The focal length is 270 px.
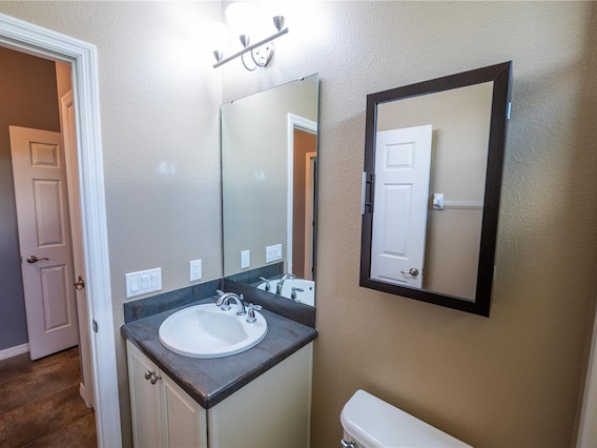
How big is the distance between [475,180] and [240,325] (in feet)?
3.71

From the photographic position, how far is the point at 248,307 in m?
1.36

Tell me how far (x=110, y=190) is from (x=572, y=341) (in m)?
1.72

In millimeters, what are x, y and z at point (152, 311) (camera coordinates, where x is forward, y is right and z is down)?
(1409, -742, 449)

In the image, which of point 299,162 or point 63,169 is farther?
point 63,169

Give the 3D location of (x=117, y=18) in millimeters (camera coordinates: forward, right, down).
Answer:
(1198, -785, -890)

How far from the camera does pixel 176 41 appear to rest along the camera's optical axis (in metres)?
1.38

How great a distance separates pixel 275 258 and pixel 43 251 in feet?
7.36

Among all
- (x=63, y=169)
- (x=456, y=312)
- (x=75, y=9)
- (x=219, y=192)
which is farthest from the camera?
(x=63, y=169)

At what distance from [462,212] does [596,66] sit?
0.46 meters

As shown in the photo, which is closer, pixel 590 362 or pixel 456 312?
pixel 590 362

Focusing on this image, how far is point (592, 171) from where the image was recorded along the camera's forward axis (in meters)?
0.69

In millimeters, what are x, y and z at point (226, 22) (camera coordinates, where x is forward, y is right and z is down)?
(1527, -398, -1116)

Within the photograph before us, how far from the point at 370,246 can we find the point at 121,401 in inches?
55.3

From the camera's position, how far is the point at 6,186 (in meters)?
2.30

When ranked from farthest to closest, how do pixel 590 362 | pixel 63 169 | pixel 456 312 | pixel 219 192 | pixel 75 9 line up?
pixel 63 169
pixel 219 192
pixel 75 9
pixel 456 312
pixel 590 362

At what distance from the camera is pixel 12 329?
2443 millimetres

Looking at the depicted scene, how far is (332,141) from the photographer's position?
46.0 inches

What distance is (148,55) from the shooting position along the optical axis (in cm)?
130

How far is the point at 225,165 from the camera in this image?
1.61m

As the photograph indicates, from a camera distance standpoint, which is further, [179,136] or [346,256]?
[179,136]

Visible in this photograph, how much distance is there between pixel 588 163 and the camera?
70cm

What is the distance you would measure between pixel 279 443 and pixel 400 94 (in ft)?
4.77
